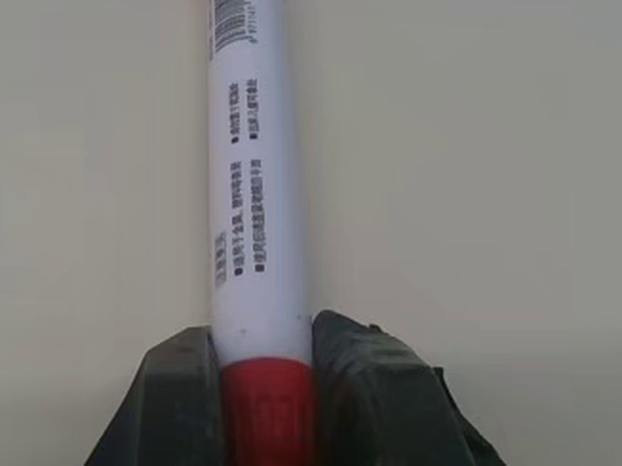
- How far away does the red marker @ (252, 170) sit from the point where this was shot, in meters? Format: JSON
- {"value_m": 0.109}
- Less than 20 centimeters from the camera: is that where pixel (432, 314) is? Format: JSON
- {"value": true}
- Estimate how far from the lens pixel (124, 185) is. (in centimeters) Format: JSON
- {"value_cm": 12.0}
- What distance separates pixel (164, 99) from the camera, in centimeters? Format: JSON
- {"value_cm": 13.5}
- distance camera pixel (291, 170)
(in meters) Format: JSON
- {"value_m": 0.112}
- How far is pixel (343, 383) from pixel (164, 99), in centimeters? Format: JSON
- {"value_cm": 7.5}
